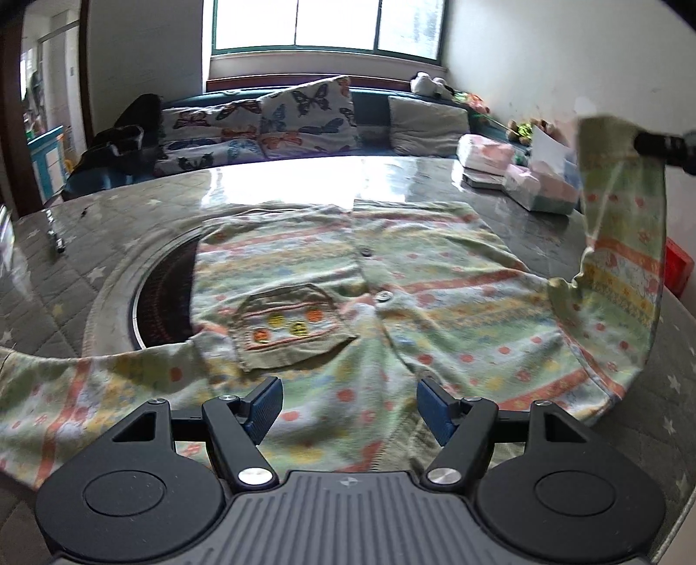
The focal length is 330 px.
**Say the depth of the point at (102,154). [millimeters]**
approx. 951 millimeters

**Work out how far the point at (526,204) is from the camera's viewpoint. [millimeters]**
approx. 449 millimeters

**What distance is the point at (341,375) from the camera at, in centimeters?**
approx. 18.8 centimeters

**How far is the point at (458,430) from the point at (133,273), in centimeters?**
approx. 30.9 centimeters

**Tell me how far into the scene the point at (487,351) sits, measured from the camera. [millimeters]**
approx. 217 millimeters

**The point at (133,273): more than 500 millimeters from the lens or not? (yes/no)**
no

